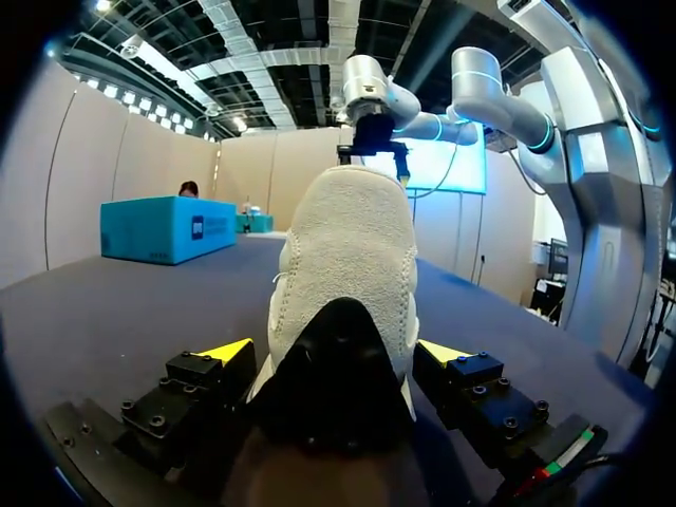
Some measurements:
1. The surface at (351, 167) closer than 0.1 metres to the lens? (Y/N)
Y
2. How far is the surface at (231, 170) from where the picture was taken? Measure in m. Digits only.
2.38
3. Looking at this photo, what's the depth of the surface at (211, 118)? Measure in m. Digits only.
4.57
4. What depth does the camera see the surface at (263, 219) at? Measure in m. Digits only.
1.83
